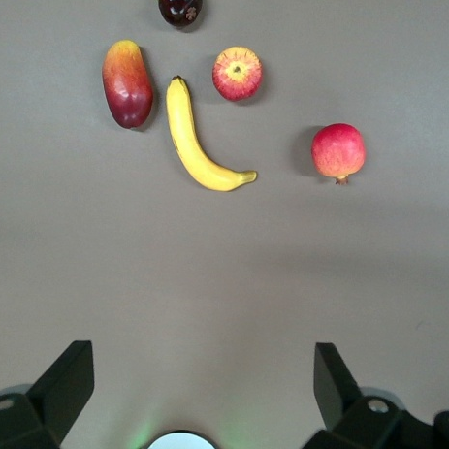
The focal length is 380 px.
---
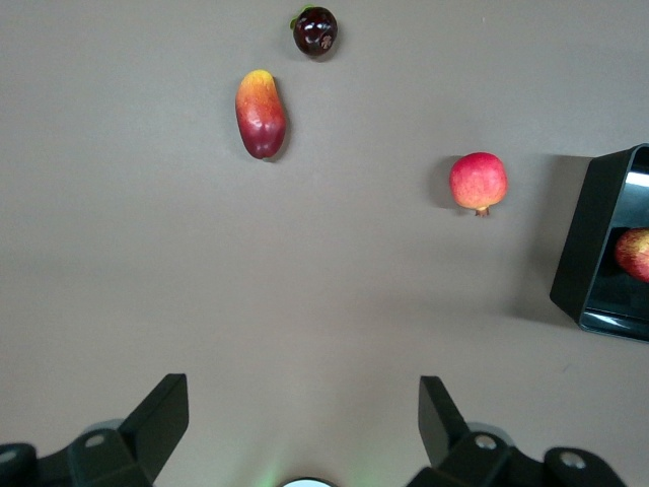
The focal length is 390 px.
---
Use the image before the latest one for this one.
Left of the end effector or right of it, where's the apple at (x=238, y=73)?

Right.

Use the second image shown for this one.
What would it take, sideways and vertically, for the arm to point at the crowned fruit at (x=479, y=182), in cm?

Right: 21.0 centimetres and up: 11.8 centimetres.

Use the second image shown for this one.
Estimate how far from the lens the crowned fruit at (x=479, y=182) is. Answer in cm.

51.8 centimetres.

